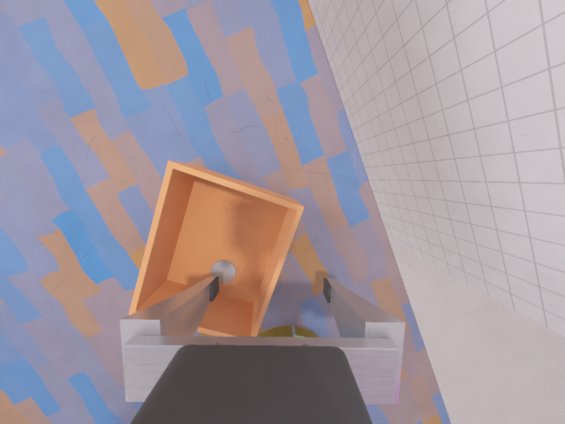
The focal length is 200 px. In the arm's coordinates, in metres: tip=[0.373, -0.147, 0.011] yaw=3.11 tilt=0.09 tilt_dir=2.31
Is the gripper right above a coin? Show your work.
Coin: pixel (223, 270)
Where the gripper would land: (270, 268)
Offset right in the image ≈ -0.040 m
Offset up in the image ≈ 0.002 m
Image right, in the arm's axes = (cos(yaw), sin(yaw)) = (cos(3.11), sin(3.11)) = (-1.000, 0.032)
Image up, in the arm's axes = (-sin(yaw), cos(yaw)) = (-0.032, -1.000)
Move = offset right × image right + offset up × image up = -0.040 × (-1.000, 0.032) + 0.002 × (-0.032, -1.000) = (0.040, -0.003) m
Target = tip + move = (0.373, -0.147) + (0.040, -0.003) = (0.413, -0.150) m
Length of the move = √(0.040² + (-0.003)²) = 0.040 m
Lined up (within 0.02 m)? 0.040 ≥ 0.02, so no
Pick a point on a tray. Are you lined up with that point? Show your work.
Tray: pixel (211, 236)
Where the gripper would land: (270, 268)
Offset right in the image ≈ -0.049 m
Offset up in the image ≈ 0.031 m
Image right, in the arm's axes = (cos(yaw), sin(yaw)) = (cos(3.11), sin(3.11)) = (-1.000, 0.032)
Image up, in the arm's axes = (-sin(yaw), cos(yaw)) = (-0.032, -1.000)
Move = offset right × image right + offset up × image up = -0.049 × (-1.000, 0.032) + 0.031 × (-0.032, -1.000) = (0.048, -0.033) m
Target = tip + move = (0.373, -0.147) + (0.048, -0.033) = (0.421, -0.180) m
Length of the move = √(0.048² + (-0.033)²) = 0.058 m
Lined up (within 0.02 m)? 0.058 ≥ 0.02, so no
